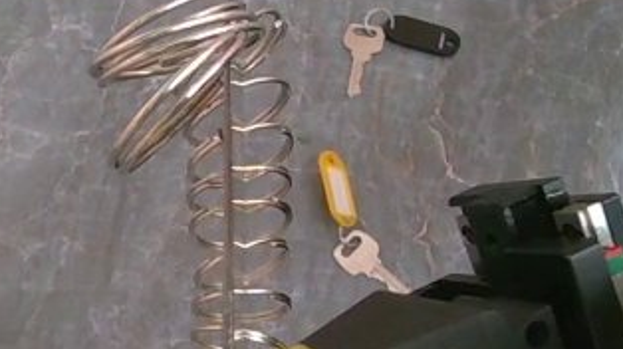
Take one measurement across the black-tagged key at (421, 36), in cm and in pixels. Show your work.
True span ≈ 4.9 cm
Edges: (384, 26), (458, 46)
Apparent span = √((458 - 384)² + (46 - 26)²) = 77 px
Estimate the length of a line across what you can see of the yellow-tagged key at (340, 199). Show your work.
True span ≈ 4.8 cm
Edges: (328, 150), (347, 227)
Apparent span = √((347 - 328)² + (227 - 150)²) = 79 px
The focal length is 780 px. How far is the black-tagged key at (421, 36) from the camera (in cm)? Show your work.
Distance = focal length · true span / apparent span = 780 · 4.9 / 77 = 49.6 cm
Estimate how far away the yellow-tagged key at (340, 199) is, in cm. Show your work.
Distance = focal length · true span / apparent span = 780 · 4.8 / 79 = 47.4 cm
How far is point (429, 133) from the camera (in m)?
0.479
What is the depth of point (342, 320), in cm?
20.3
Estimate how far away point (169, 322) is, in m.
0.443
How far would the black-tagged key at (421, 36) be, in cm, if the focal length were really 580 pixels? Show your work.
Distance = focal length · true span / apparent span = 580 · 4.9 / 77 = 36.9 cm
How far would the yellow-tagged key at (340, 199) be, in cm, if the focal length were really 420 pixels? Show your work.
Distance = focal length · true span / apparent span = 420 · 4.8 / 79 = 25.5 cm
